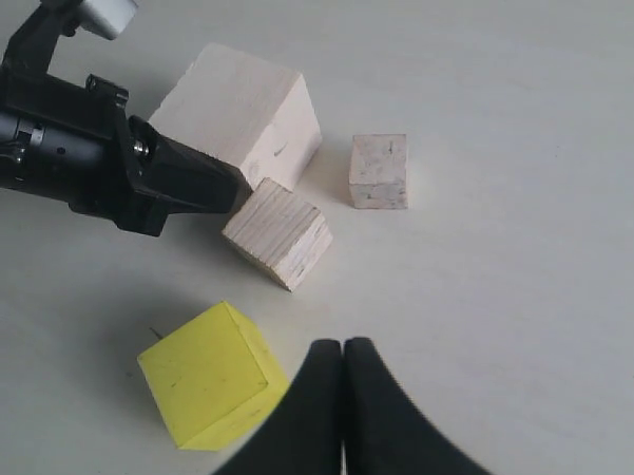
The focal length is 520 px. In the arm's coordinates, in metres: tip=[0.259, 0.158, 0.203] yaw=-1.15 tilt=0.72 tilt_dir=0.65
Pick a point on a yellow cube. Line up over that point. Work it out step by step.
Yellow cube: pixel (216, 380)
Going straight down, the gripper lands at: (399, 404)
Error right in the image ≈ -0.099 m
Error up in the image ≈ 0.011 m
Image right, in the arm's axes = (cos(yaw), sin(yaw)) = (cos(-1.15), sin(-1.15)) = (0.408, -0.913)
Image up, in the arm's axes = (-sin(yaw), cos(yaw)) = (0.913, 0.408)
Move = error right × image right + error up × image up = -0.099 × (0.408, -0.913) + 0.011 × (0.913, 0.408) = (-0.030, 0.095) m
Goal = tip + move = (0.259, 0.158) + (-0.030, 0.095) = (0.229, 0.253) m
Length of the move = √((-0.030)² + 0.095²) = 0.100 m
Lined up to begin with (within 0.02 m)? 0.100 ≥ 0.02, so no
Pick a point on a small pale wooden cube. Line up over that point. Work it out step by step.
Small pale wooden cube: pixel (378, 173)
Going straight down, the gripper lands at: (399, 404)
Error right in the image ≈ -0.008 m
Error up in the image ≈ 0.148 m
Image right, in the arm's axes = (cos(yaw), sin(yaw)) = (cos(-1.15), sin(-1.15)) = (0.408, -0.913)
Image up, in the arm's axes = (-sin(yaw), cos(yaw)) = (0.913, 0.408)
Move = error right × image right + error up × image up = -0.008 × (0.408, -0.913) + 0.148 × (0.913, 0.408) = (0.132, 0.068) m
Goal = tip + move = (0.259, 0.158) + (0.132, 0.068) = (0.391, 0.226) m
Length of the move = √(0.132² + 0.068²) = 0.148 m
Lined up to begin with (within 0.02 m)? 0.148 ≥ 0.02, so no
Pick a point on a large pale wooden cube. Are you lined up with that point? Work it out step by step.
Large pale wooden cube: pixel (239, 108)
Going straight down, the gripper lands at: (399, 404)
Error right in the image ≈ -0.096 m
Error up in the image ≈ 0.183 m
Image right, in the arm's axes = (cos(yaw), sin(yaw)) = (cos(-1.15), sin(-1.15)) = (0.408, -0.913)
Image up, in the arm's axes = (-sin(yaw), cos(yaw)) = (0.913, 0.408)
Move = error right × image right + error up × image up = -0.096 × (0.408, -0.913) + 0.183 × (0.913, 0.408) = (0.128, 0.162) m
Goal = tip + move = (0.259, 0.158) + (0.128, 0.162) = (0.387, 0.320) m
Length of the move = √(0.128² + 0.162²) = 0.206 m
Lined up (within 0.02 m)? 0.206 ≥ 0.02, so no
